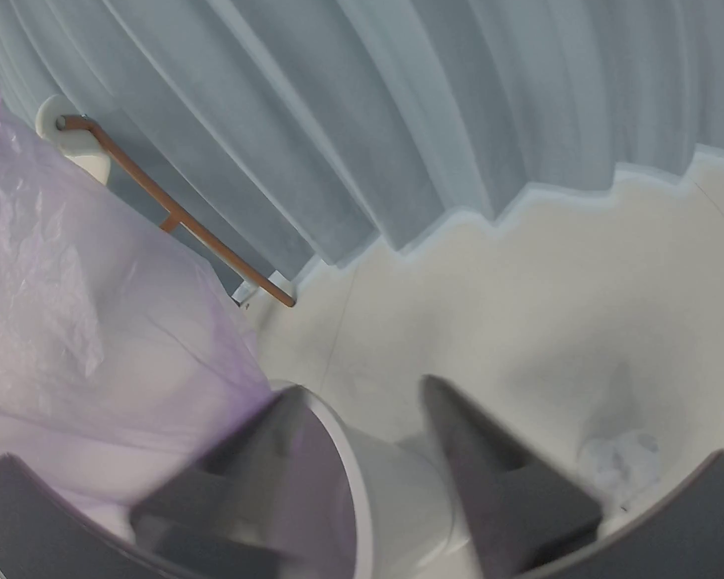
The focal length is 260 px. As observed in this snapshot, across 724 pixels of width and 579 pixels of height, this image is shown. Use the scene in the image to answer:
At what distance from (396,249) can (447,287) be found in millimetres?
151

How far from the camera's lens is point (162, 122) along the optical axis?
0.429 metres

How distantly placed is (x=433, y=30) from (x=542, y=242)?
391mm

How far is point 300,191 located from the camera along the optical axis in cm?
54.1

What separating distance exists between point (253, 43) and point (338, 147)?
22.0 cm

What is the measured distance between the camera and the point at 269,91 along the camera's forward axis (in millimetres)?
410

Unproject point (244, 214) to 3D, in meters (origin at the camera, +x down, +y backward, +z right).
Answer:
(-0.190, -0.621, -0.310)

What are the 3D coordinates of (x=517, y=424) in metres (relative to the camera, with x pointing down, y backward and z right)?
(0.179, -0.283, 0.196)

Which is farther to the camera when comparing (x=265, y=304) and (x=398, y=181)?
(x=265, y=304)

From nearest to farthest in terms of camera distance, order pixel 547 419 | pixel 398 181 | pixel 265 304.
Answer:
1. pixel 547 419
2. pixel 398 181
3. pixel 265 304

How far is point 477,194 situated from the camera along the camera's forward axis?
0.435 meters

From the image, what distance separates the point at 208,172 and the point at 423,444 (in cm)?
71.3

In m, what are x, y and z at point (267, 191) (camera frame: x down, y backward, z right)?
(-0.207, -0.513, -0.207)

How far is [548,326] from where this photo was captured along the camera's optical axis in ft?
1.071

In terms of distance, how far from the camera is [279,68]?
295 mm

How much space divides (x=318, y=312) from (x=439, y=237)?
34.9 centimetres

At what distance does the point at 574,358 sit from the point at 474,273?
0.231m

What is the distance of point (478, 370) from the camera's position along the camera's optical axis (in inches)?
14.06

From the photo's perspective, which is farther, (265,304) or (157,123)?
(265,304)

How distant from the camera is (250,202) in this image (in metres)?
0.616

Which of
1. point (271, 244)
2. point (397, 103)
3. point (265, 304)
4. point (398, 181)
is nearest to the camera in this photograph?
point (397, 103)

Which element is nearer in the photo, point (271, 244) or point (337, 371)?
point (337, 371)

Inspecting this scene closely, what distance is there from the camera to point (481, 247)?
483 millimetres
